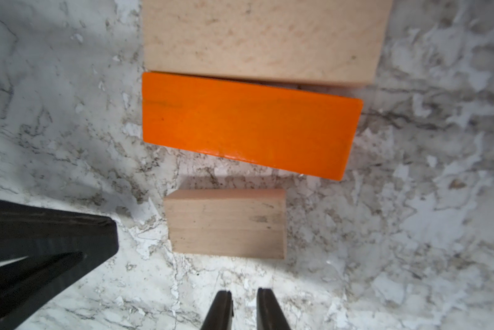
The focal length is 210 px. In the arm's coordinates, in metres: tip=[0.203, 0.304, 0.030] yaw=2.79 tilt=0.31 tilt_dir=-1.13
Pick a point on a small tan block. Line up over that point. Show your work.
Small tan block: pixel (227, 225)
Spot straight below the gripper: (249, 271)
Error right in the image ≈ -0.008 m
Error up in the image ≈ 0.031 m
Image right, in the arm's axes = (cos(yaw), sin(yaw)) = (cos(2.79), sin(2.79)) = (-0.939, 0.344)
Image up, in the arm's axes = (-sin(yaw), cos(yaw)) = (-0.344, -0.939)
Move = error right × image right + error up × image up = -0.008 × (-0.939, 0.344) + 0.031 × (-0.344, -0.939) = (-0.003, -0.032) m
New position = tip + move = (0.203, 0.304) + (-0.003, -0.032) = (0.200, 0.272) m
Length of the move = √((-0.003)² + (-0.032)²) = 0.032 m
Lined up before the move (within 0.02 m)? 0.032 ≥ 0.02, so no
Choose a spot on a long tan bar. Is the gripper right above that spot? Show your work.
Long tan bar: pixel (261, 39)
Spot straight below the gripper: (249, 271)
Error right in the image ≈ 0.006 m
Error up in the image ≈ 0.101 m
Image right, in the arm's axes = (cos(yaw), sin(yaw)) = (cos(2.79), sin(2.79)) = (-0.939, 0.344)
Image up, in the arm's axes = (-sin(yaw), cos(yaw)) = (-0.344, -0.939)
Move = error right × image right + error up × image up = 0.006 × (-0.939, 0.344) + 0.101 × (-0.344, -0.939) = (-0.040, -0.093) m
New position = tip + move = (0.203, 0.304) + (-0.040, -0.093) = (0.163, 0.211) m
Length of the move = √((-0.040)² + (-0.093)²) = 0.101 m
Lined up (within 0.02 m)? 0.101 ≥ 0.02, so no
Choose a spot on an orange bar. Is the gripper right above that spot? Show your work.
Orange bar: pixel (245, 126)
Spot straight below the gripper: (249, 271)
Error right in the image ≈ 0.001 m
Error up in the image ≈ 0.074 m
Image right, in the arm's axes = (cos(yaw), sin(yaw)) = (cos(2.79), sin(2.79)) = (-0.939, 0.344)
Image up, in the arm's axes = (-sin(yaw), cos(yaw)) = (-0.344, -0.939)
Move = error right × image right + error up × image up = 0.001 × (-0.939, 0.344) + 0.074 × (-0.344, -0.939) = (-0.026, -0.069) m
New position = tip + move = (0.203, 0.304) + (-0.026, -0.069) = (0.177, 0.235) m
Length of the move = √((-0.026)² + (-0.069)²) = 0.074 m
Lined up (within 0.02 m)? 0.074 ≥ 0.02, so no
